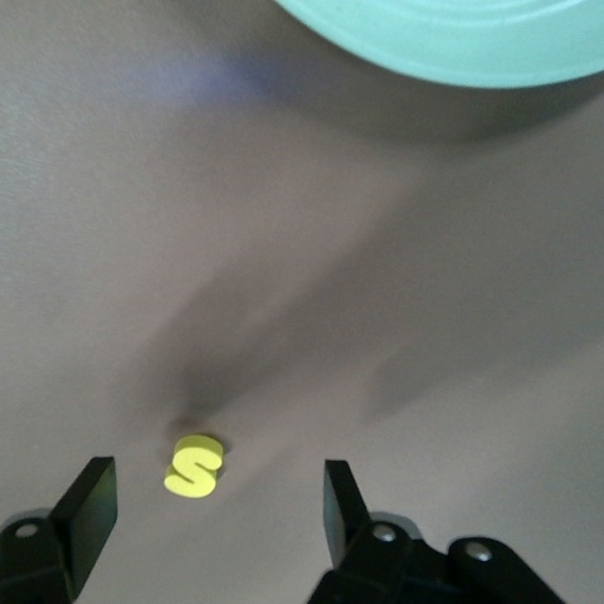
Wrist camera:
Right or left: which way to slide the gripper toward the green plate at (x=478, y=43)? Reply in plain English. It's right for the green plate at (x=478, y=43).
Up or down, in the image from the gripper's camera, to point the fingers at the green plate at (x=478, y=43)? Reply in plain English. Direction: up.
